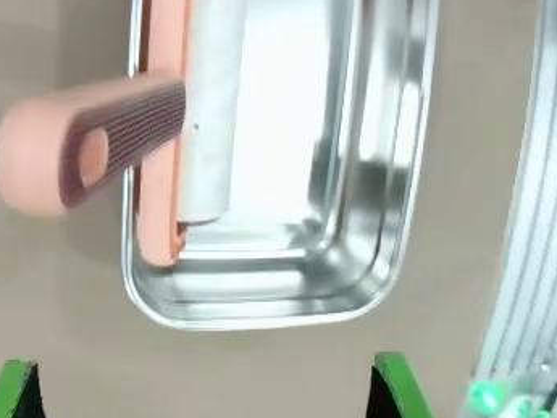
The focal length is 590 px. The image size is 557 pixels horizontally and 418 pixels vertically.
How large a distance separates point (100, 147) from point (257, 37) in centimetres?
17.0

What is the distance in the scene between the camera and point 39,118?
4.04 inches

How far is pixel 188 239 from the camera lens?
28.7 centimetres

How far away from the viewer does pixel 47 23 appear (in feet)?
0.779

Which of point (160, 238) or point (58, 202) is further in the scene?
point (160, 238)

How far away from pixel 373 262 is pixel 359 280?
0.038ft

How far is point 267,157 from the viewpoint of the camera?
11.47 inches

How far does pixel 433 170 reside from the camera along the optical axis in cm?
32.9

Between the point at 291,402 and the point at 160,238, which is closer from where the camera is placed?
the point at 160,238

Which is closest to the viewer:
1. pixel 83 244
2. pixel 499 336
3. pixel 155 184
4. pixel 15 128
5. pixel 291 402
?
pixel 15 128

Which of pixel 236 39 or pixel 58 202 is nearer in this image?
pixel 58 202

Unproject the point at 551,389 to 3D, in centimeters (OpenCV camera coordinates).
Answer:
(33.3, 21.3, 63.3)

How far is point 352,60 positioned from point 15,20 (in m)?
0.162

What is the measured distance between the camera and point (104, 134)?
0.121m

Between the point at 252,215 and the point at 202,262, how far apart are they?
0.116 feet

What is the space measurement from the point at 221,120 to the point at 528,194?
425mm

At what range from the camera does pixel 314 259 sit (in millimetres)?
303

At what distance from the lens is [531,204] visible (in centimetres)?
56.2

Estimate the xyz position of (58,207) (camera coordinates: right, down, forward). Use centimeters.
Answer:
(-4.2, 0.0, 10.8)

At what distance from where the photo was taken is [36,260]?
26.6cm

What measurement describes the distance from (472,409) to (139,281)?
20.07 inches

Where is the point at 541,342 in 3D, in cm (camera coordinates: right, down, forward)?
(31.3, 15.5, 63.4)

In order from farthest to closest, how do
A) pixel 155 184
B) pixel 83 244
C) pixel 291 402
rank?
pixel 291 402, pixel 83 244, pixel 155 184
